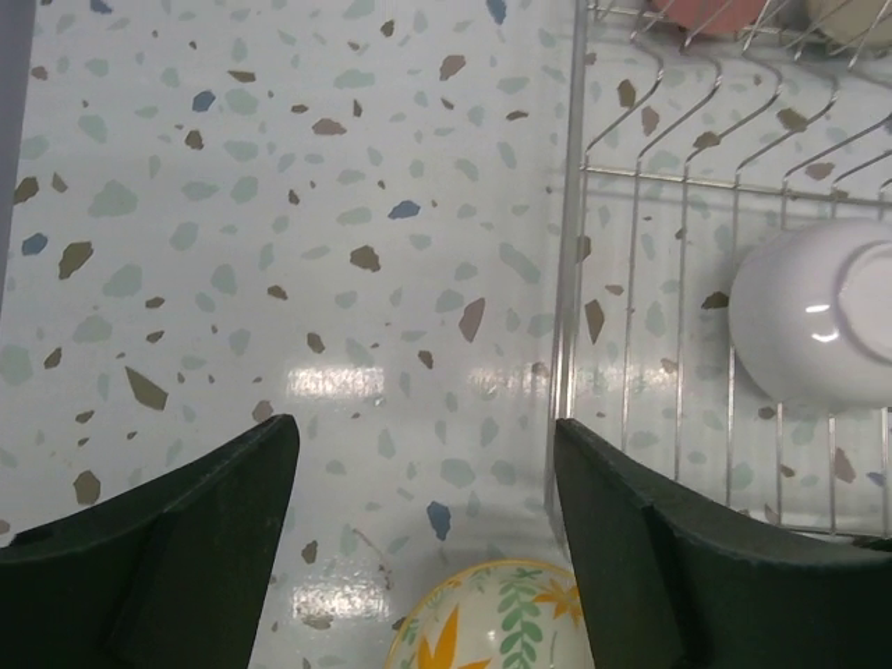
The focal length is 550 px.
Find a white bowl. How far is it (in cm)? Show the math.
Location: (810, 310)
Opposite edges: (810, 227), (810, 404)
Size in pixels = 404 - 227 = 177 px
Physical size ≈ 9.2 cm
Distance = focal length × physical size / size in pixels = 550 × 9.2 / 177 = 28.6 cm
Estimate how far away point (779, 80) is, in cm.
36.1
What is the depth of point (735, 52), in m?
0.364
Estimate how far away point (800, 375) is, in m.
0.272
